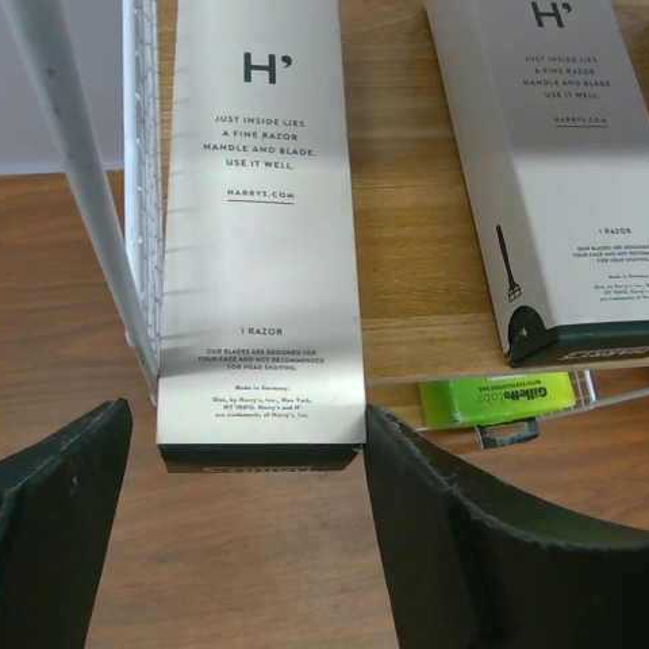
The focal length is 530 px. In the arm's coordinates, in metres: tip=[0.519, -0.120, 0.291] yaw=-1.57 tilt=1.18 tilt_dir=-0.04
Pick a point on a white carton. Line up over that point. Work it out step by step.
White carton: pixel (587, 246)
Spot straight below the gripper: (244, 415)
Gap right in the picture ≈ 0.106 m
Gap up in the picture ≈ 0.052 m
Picture right, in the arm's axes = (cos(yaw), sin(yaw)) = (cos(-1.57), sin(-1.57)) = (0.001, -1.000)
Picture up, in the arm's axes = (-sin(yaw), cos(yaw)) = (1.000, 0.001)
Move = gap right × picture right + gap up × picture up = 0.106 × (0.001, -1.000) + 0.052 × (1.000, 0.001) = (0.052, -0.106) m
New position = tip + move = (0.519, -0.120) + (0.052, -0.106) = (0.571, -0.226) m
Distance to move = √(0.052² + (-0.106)²) = 0.118 m
Lined up before the move (within 0.02 m)? 0.118 ≥ 0.02, so no
